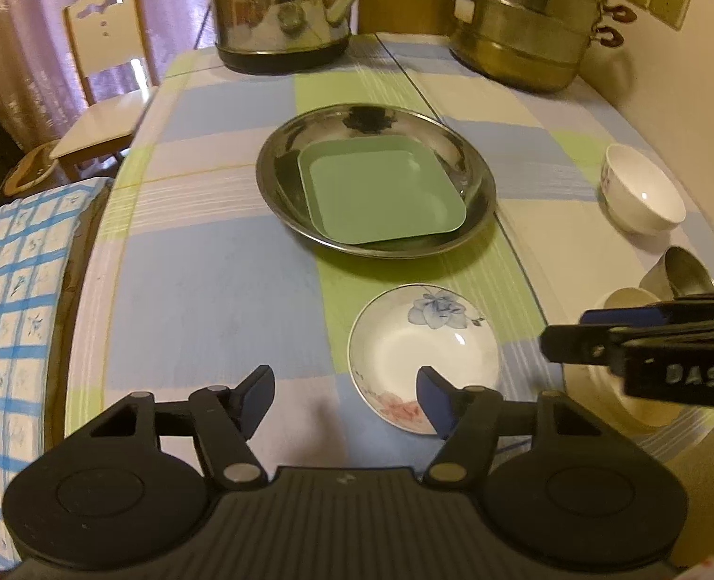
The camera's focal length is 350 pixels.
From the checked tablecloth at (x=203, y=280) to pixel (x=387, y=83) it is 38.1 cm.
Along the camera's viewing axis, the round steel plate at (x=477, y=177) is 30.3 cm out.
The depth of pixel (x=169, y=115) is 38.1 cm.
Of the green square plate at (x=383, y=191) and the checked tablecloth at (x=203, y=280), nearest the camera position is the checked tablecloth.
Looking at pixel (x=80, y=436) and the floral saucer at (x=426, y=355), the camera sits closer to pixel (x=80, y=436).
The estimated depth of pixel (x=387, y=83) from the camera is 44.1 cm.
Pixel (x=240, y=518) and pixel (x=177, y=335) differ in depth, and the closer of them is pixel (x=240, y=518).
